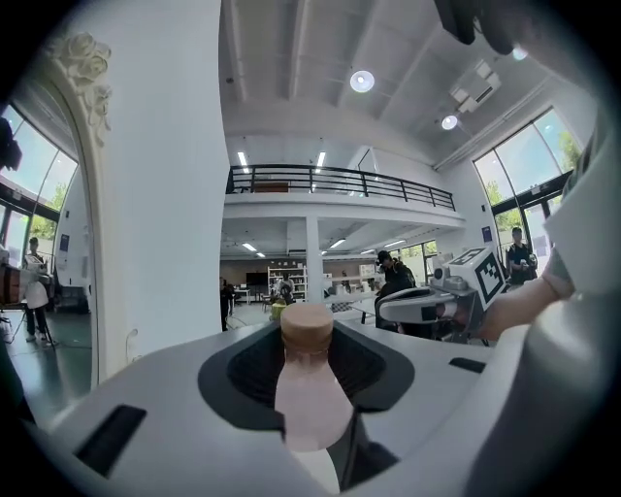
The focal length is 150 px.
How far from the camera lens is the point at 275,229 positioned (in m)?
3.556

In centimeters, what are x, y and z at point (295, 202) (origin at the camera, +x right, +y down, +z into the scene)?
(-23.5, -85.0, 263.2)

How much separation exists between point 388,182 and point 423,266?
4.344 meters

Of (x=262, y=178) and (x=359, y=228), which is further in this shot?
(x=359, y=228)

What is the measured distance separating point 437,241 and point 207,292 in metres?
6.869

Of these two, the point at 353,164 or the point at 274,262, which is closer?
the point at 353,164

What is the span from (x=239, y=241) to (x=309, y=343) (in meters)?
4.955

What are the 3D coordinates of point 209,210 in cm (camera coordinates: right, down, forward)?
(-48.4, -18.7, 62.7)

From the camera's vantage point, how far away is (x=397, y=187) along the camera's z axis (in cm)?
349.2

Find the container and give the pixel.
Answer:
(309, 388)

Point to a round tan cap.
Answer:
(307, 326)

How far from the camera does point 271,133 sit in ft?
10.522

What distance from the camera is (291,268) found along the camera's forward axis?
21.511 feet

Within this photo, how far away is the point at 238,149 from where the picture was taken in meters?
4.415

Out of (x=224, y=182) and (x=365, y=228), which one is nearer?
(x=224, y=182)

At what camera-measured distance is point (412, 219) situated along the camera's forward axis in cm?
314.1

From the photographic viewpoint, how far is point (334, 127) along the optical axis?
3.484 m

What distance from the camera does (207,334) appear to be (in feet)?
1.693

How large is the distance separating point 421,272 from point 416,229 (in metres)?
2.561
